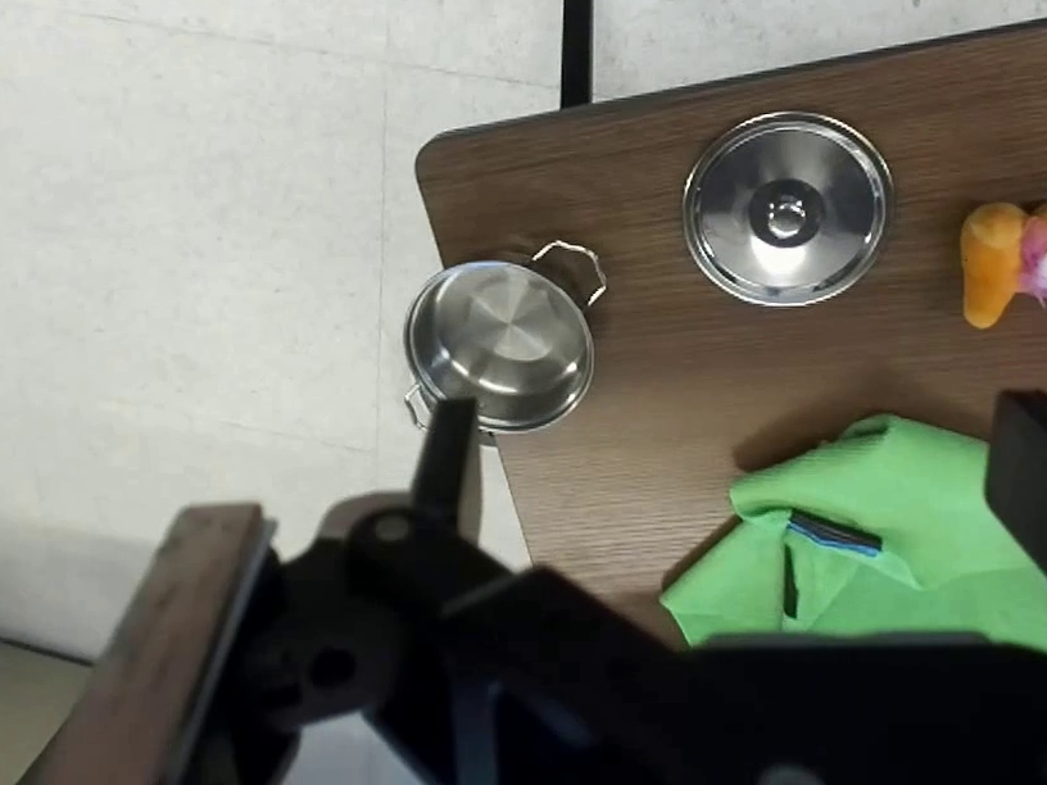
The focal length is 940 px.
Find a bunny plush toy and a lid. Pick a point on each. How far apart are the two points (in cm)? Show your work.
Bunny plush toy: pixel (1027, 250), depth ≈ 39.7 cm
Lid: pixel (788, 193), depth ≈ 44.7 cm
Offset across the image ≈ 9.5 cm
Depth offset = 44.7 − 39.7 = 5.0 cm
Straight-line distance = √(offset across the image² + depth offset²) = √(9.5² + 5.0²) = 10.7 cm
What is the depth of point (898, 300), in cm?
46.1
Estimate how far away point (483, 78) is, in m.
1.176
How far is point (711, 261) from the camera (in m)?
0.468
